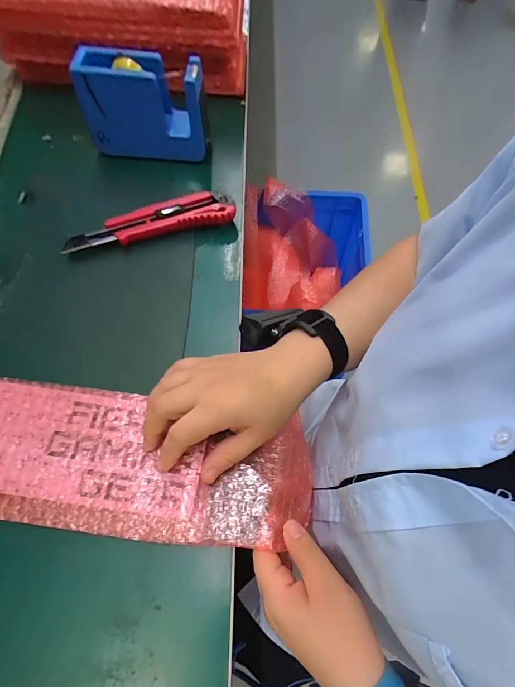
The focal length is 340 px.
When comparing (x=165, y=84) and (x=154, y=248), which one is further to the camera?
(x=165, y=84)

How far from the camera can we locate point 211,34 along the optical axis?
0.505 metres

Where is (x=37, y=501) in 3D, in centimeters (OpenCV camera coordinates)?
(-17.4, 13.1, 25.6)

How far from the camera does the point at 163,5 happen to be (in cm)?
49.0

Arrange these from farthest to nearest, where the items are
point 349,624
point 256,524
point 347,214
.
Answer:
point 347,214 > point 256,524 > point 349,624

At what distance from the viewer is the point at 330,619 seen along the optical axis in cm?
18.5

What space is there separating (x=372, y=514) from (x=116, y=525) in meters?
0.196

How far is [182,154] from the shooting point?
1.565 feet

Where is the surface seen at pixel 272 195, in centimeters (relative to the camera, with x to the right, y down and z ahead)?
(4.6, -35.4, 102.3)

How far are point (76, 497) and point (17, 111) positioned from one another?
51.5cm

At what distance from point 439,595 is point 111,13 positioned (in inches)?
26.26

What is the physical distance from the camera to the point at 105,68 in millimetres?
423

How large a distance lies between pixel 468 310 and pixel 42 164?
0.502 m

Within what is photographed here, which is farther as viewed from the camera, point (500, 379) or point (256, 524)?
point (256, 524)

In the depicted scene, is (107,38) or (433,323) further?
(107,38)

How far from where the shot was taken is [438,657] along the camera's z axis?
0.128 m

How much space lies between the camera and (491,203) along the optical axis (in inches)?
8.96

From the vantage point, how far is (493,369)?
168 millimetres

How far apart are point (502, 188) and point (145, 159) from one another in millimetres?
406

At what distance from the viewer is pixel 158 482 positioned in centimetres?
26.5

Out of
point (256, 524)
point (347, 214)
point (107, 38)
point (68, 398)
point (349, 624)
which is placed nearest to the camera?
point (349, 624)

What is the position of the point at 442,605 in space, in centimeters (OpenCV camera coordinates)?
(8.9, 12.7, 13.3)

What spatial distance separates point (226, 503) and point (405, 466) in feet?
0.485
